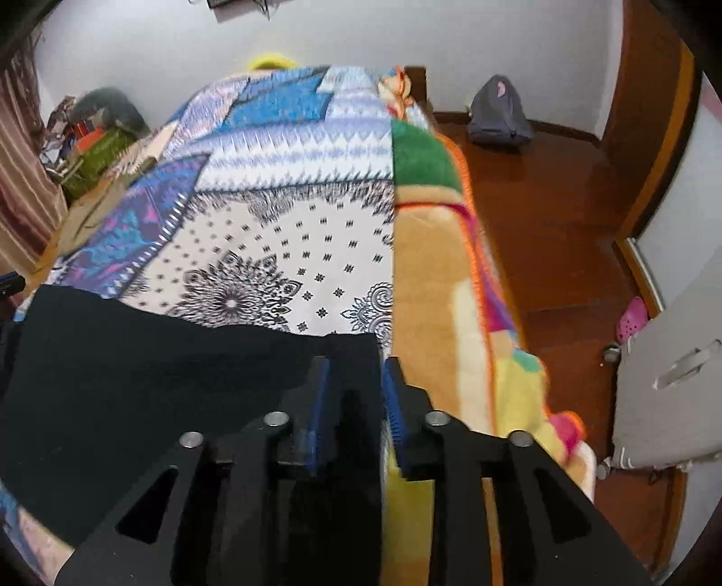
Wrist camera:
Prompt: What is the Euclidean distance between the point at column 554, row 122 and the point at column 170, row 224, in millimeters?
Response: 2087 mm.

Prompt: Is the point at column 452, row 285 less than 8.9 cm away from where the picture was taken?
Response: No.

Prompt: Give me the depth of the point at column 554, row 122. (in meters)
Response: 1.186 m.

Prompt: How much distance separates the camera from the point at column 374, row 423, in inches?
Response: 5.5 in.

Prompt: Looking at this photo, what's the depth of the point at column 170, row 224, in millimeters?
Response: 261 mm.

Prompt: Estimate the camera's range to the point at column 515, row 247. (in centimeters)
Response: 87.2 cm.

